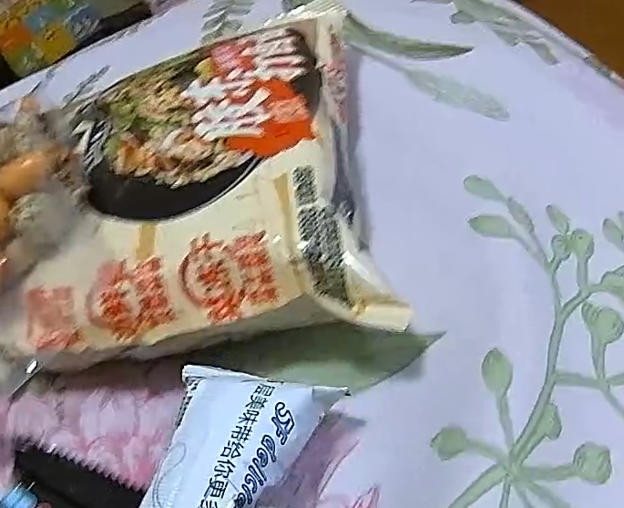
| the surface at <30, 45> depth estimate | 1531 mm. |
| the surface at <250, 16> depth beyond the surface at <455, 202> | 160 mm. |
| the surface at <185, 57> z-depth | 270 mm. |
